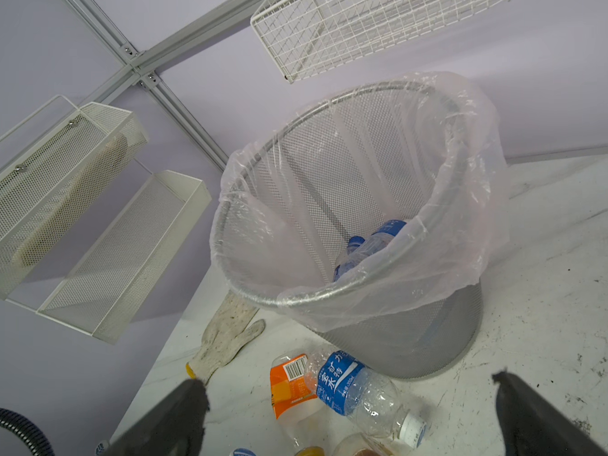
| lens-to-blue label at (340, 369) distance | 16 inches |
